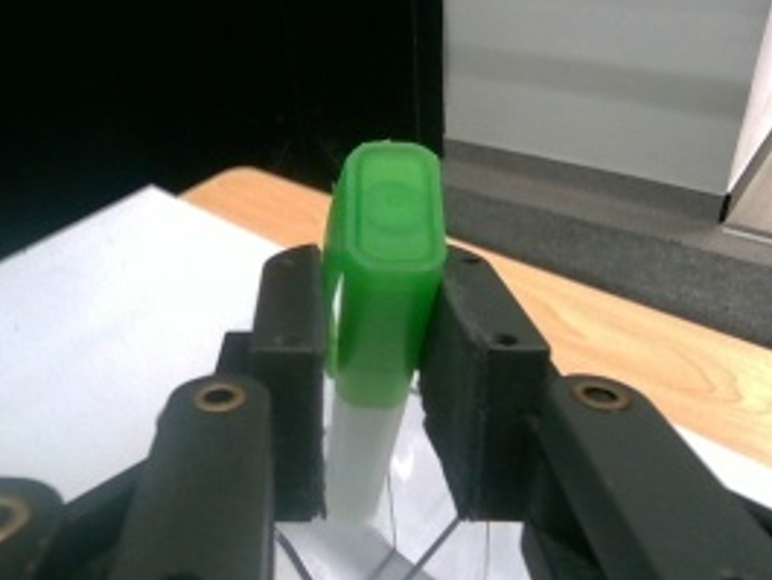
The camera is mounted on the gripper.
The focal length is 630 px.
- If I'm looking through this camera, how far away is the green cap at x=386, y=246?
- 90 millimeters
- How wide does the hand have to open to take the green cap at x=386, y=246?
- 17 millimeters
- wondering how long the green cap at x=386, y=246 is
- 45 millimeters
